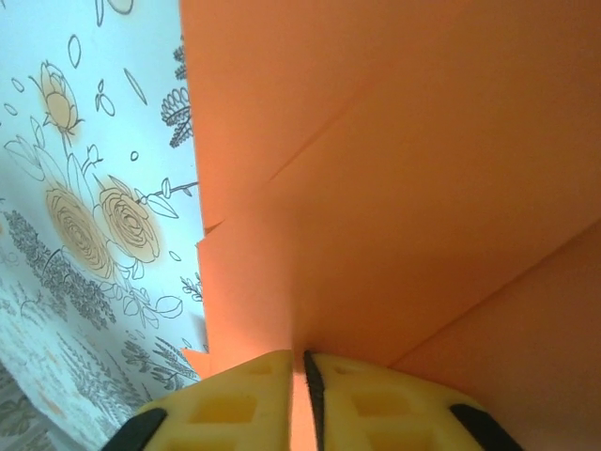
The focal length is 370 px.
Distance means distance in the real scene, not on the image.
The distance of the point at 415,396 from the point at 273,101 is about 6 cm.
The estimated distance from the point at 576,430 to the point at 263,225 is 7 cm.
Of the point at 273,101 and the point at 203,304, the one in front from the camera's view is the point at 273,101.
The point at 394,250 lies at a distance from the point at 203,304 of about 7 cm.
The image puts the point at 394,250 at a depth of 7 cm.
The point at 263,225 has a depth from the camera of 8 cm.
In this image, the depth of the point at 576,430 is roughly 6 cm.
